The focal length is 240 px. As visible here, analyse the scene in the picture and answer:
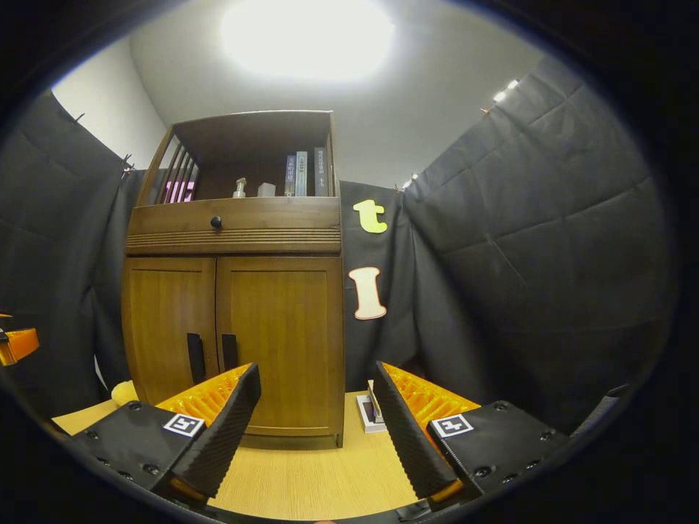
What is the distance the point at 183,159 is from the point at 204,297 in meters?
0.685

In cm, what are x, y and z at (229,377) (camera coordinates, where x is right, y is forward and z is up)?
(-6.9, 11.0, -7.9)

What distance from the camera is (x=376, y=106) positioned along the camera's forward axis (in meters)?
1.396

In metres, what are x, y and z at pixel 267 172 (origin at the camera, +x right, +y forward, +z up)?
(-0.317, 0.834, 0.410)

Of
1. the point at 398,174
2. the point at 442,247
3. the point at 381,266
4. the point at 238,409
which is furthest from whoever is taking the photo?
the point at 398,174

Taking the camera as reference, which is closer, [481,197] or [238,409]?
[238,409]

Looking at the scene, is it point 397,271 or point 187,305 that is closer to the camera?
point 187,305

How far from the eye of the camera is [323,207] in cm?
52.7

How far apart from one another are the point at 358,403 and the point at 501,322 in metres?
0.636

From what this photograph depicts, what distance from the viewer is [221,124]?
0.599 meters

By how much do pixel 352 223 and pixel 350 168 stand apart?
0.521 metres

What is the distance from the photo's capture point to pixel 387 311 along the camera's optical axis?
4.190ft

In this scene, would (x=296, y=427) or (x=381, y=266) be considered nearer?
(x=296, y=427)

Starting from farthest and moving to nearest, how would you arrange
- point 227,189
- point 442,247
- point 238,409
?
point 442,247 > point 227,189 > point 238,409

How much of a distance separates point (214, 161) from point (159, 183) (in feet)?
1.111

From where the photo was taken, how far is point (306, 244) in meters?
0.491

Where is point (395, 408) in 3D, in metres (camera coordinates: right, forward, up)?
(0.026, 0.096, -0.083)

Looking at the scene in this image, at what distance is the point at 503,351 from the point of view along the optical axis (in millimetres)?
661

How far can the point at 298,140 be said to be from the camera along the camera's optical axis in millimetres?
747

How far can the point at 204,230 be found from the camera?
1.457ft

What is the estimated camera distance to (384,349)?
1216 mm

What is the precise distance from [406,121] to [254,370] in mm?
2052

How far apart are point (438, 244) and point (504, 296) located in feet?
1.627
